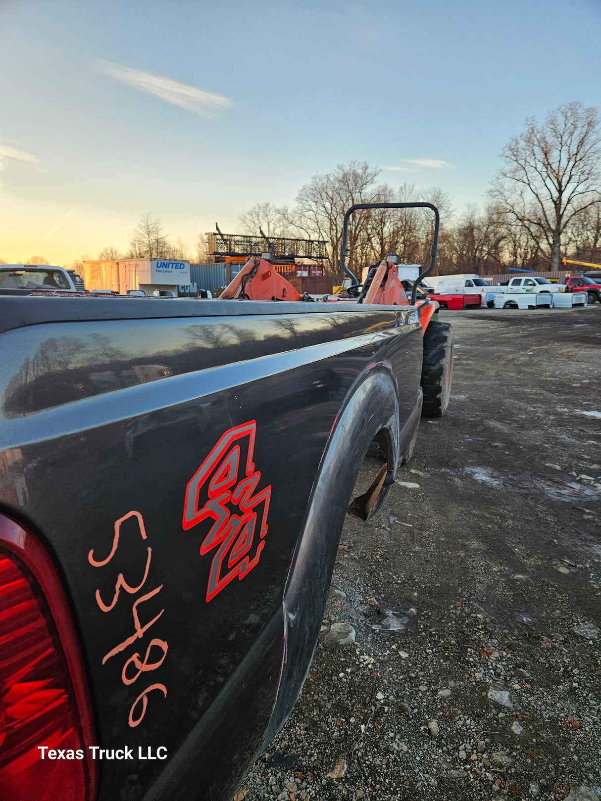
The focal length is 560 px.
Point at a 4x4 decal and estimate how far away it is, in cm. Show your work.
Pixel: (220, 501)
Endpoints: (220, 591), (235, 426)
Span in pixels = sqrt((235 - 220)^2 + (591 - 426)^2) = 166 px
Physical span: about 22.1 cm
Depth = focal length * physical span / span in pixels = 560 * 22.1 / 166 = 74.6 cm
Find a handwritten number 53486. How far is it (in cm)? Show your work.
Pixel: (138, 626)
Endpoints: (121, 517), (140, 723)
Span in pixels = sqrt((140 - 121)^2 + (723 - 517)^2) = 207 px
Physical span: about 22.7 cm
Depth = focal length * physical span / span in pixels = 560 * 22.7 / 207 = 61.4 cm
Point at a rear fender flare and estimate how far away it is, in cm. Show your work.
Pixel: (327, 523)
Endpoints: (264, 744), (382, 363)
Span in pixels = sqrt((382 - 264)^2 + (744 - 363)^2) = 399 px
Physical span: about 76.7 cm
Depth = focal length * physical span / span in pixels = 560 * 76.7 / 399 = 107.6 cm
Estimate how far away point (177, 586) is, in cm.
66.6
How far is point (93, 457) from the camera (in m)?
0.580
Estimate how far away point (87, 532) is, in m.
0.567
